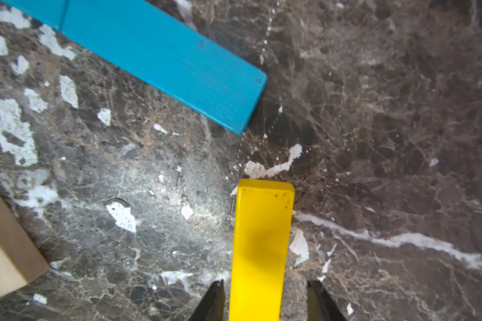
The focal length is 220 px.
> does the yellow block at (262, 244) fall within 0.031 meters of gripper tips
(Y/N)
Y
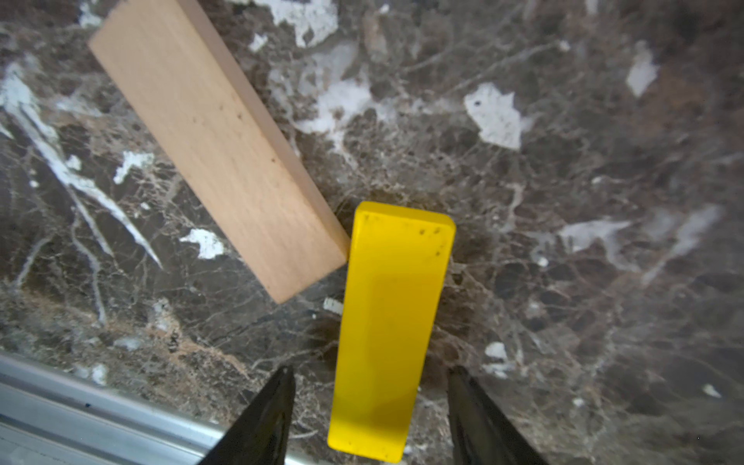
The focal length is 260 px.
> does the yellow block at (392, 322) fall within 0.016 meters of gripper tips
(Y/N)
N
